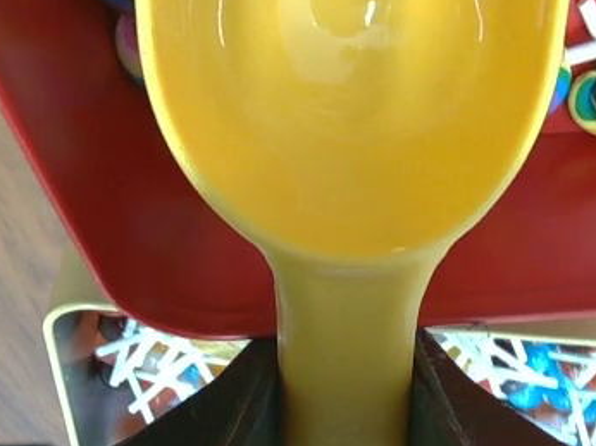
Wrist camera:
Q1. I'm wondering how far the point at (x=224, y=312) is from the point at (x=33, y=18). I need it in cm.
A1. 6.4 cm

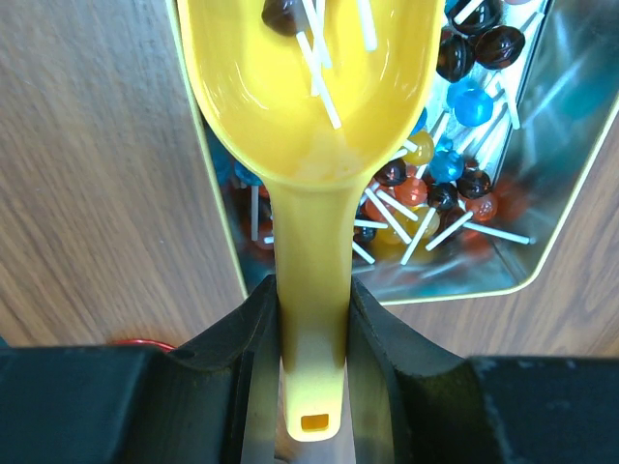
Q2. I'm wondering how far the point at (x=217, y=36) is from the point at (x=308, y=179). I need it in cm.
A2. 4.3 cm

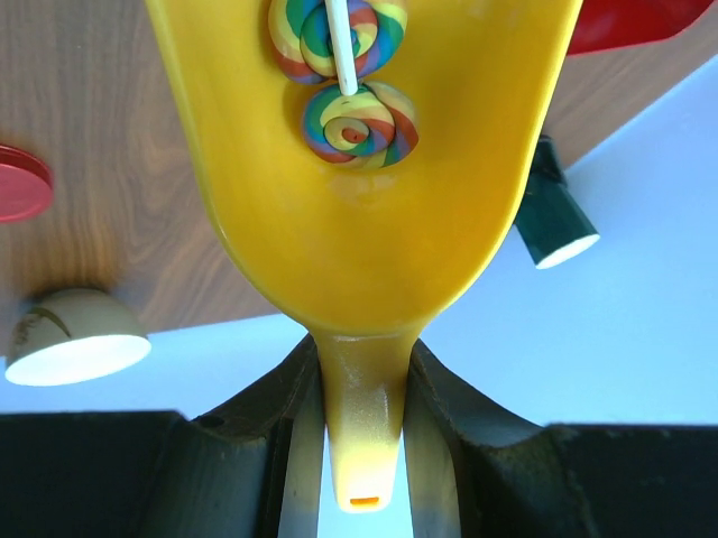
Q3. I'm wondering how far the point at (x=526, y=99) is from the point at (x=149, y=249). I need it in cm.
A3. 40.1 cm

